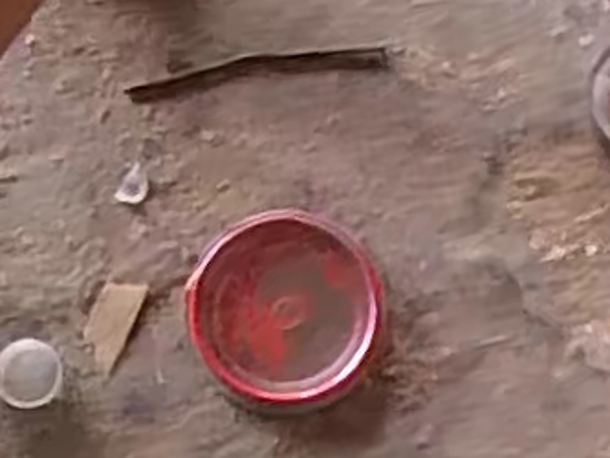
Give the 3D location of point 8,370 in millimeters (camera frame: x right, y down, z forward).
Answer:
(-153, 73, 599)

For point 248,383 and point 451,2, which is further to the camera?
point 451,2

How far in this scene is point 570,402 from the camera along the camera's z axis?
61.5cm

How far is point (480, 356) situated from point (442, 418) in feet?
0.125

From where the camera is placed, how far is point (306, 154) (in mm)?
640

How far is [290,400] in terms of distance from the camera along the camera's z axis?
0.608 meters

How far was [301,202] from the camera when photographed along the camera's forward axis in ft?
2.077

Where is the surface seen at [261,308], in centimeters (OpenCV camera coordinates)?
(-2.3, 4.2, 61.6)

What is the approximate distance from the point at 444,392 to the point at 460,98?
0.542ft

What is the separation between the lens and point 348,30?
0.661m

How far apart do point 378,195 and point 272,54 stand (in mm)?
101

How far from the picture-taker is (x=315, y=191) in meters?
0.635

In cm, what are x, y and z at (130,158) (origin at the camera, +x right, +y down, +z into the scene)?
(-9.6, -3.9, 63.9)

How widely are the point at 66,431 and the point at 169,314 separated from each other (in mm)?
80

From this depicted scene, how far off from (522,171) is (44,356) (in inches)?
10.89

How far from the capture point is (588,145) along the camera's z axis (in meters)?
0.655

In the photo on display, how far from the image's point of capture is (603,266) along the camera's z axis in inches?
25.30

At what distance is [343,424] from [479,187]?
0.148 metres

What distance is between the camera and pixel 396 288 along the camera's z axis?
24.51 inches
